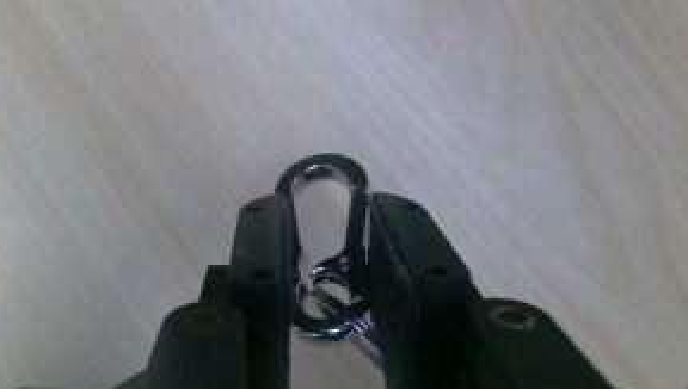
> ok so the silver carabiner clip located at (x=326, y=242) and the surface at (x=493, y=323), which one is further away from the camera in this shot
The silver carabiner clip located at (x=326, y=242).
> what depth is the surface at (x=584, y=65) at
Approximately 6.7in.
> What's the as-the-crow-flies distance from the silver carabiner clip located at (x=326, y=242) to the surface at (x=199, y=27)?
Approximately 3.1in.
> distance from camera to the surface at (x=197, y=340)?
Approximately 2.6in.
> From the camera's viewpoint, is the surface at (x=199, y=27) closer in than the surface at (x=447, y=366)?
No.
